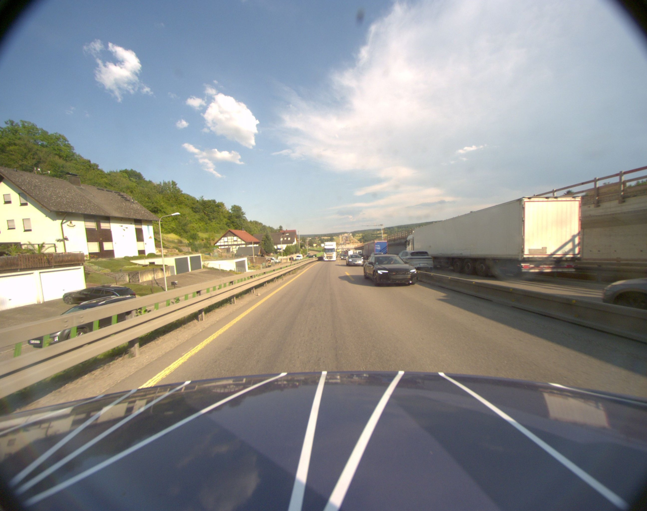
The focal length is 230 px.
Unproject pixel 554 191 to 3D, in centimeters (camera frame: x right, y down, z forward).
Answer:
(1547, -448, 1534)

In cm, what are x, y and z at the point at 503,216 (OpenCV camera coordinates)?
(915, -213, 1164)

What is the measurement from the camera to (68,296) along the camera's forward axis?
17.4m

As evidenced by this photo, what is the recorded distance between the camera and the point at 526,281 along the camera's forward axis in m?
12.0

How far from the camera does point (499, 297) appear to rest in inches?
251

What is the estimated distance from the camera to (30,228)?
81.8 ft

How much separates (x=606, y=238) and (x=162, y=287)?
113 feet

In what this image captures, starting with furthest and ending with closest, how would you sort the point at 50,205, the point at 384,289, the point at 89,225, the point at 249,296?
the point at 89,225, the point at 50,205, the point at 384,289, the point at 249,296

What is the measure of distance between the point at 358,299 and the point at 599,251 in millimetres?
17020

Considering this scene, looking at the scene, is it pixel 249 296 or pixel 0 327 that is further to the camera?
pixel 0 327

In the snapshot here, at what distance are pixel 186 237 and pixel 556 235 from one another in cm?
7638

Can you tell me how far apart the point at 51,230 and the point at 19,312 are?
1436 centimetres

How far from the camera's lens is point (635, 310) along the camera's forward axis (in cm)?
427

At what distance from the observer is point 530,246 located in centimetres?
996

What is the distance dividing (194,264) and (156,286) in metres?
9.76

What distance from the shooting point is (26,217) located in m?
24.8

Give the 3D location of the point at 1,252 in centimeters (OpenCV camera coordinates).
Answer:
(-2788, -47, 1959)

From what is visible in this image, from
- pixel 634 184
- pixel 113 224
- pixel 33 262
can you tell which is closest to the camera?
pixel 634 184

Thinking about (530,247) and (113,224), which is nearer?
(530,247)

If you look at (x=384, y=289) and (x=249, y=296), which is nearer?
(x=249, y=296)

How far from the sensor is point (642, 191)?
37.1ft

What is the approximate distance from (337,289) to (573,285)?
424 inches

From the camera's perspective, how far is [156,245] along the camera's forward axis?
37.6 meters
